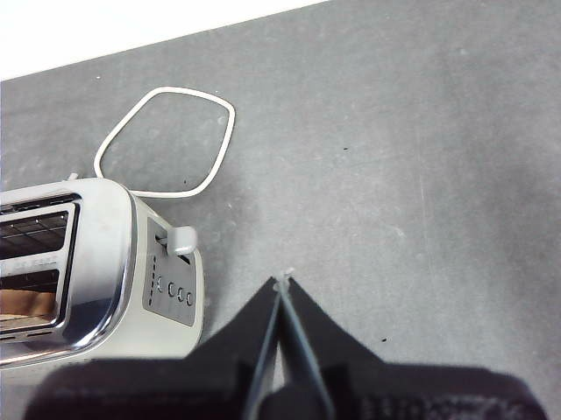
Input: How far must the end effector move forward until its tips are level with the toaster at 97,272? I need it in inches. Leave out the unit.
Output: 6.1
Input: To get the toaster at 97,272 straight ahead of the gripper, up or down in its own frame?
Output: down
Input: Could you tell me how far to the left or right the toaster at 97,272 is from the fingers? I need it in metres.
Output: 0.147 to the left
